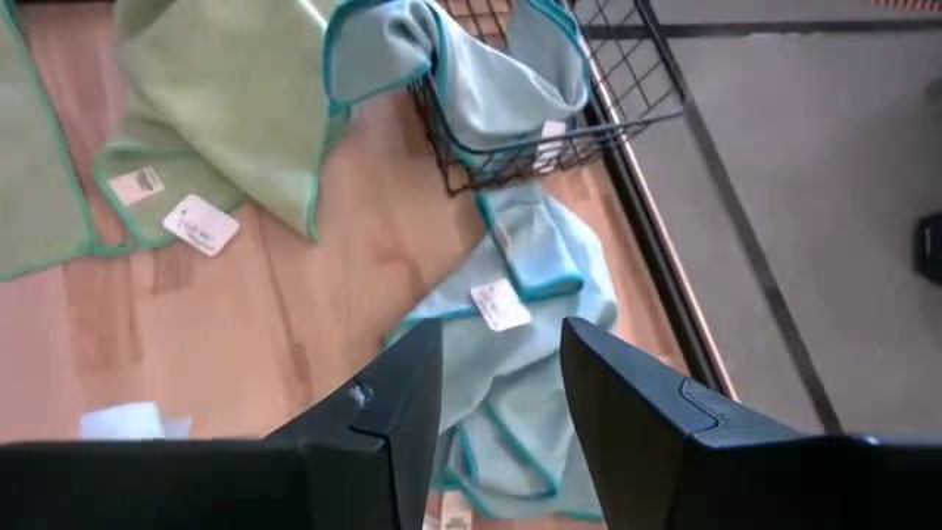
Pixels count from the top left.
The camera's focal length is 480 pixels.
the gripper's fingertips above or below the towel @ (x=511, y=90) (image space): below
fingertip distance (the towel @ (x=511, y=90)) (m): 0.382
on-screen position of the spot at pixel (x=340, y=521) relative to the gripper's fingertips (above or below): below
